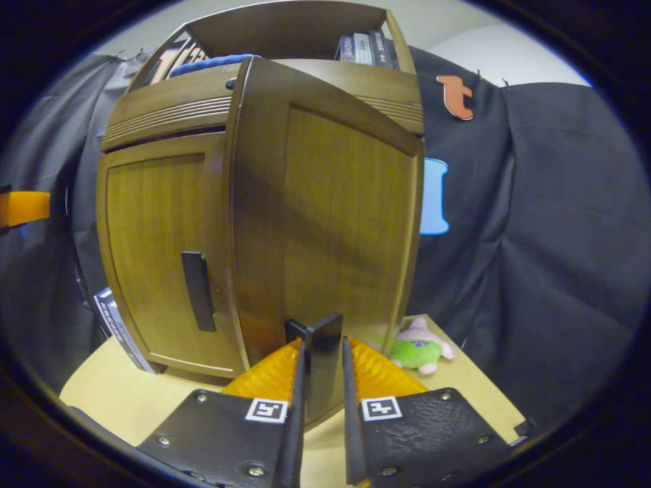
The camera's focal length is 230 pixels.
For this image, determine the depth of the surface at 214,119.
A) 23cm B) 16cm C) 8cm D) 11cm
=> A)
For this image, determine the depth of the surface at 453,170.
A) 155cm B) 71cm
=> B)
For this image, determine the depth of the surface at 419,274.
A) 81cm B) 42cm C) 158cm D) 21cm
=> A)
For this image, determine the depth of the surface at 230,373.
A) 58cm B) 35cm C) 22cm
=> B)
For this image, determine the depth of the surface at 458,142.
A) 8cm B) 33cm C) 69cm D) 16cm
=> C)
For this image, determine the depth of the surface at 202,282.
A) 7cm B) 17cm C) 27cm D) 11cm
=> C)
How far is the surface at 154,366 from where the picture was taken?
A) 21cm B) 36cm
=> B)
